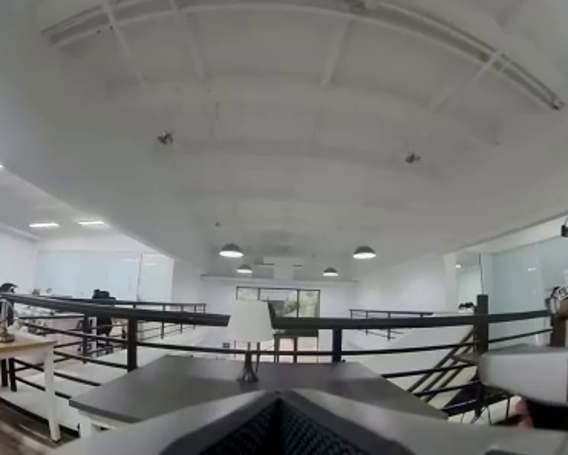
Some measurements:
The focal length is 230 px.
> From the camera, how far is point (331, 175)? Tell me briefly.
Maybe 4.21 meters.
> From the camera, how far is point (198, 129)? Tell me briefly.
Maybe 3.15 meters.
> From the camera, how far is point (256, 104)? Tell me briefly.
Maybe 2.85 meters.
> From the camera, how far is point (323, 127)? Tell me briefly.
Maybe 3.22 meters.
